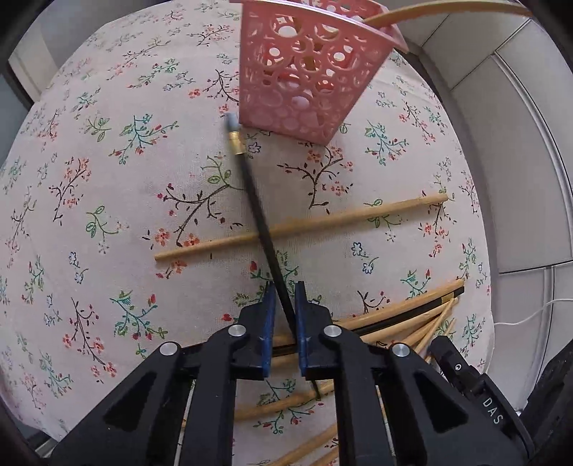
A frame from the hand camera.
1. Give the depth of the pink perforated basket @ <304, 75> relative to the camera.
0.092 metres
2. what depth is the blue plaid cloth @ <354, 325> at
This image doesn't seem to have a blue plaid cloth in it.
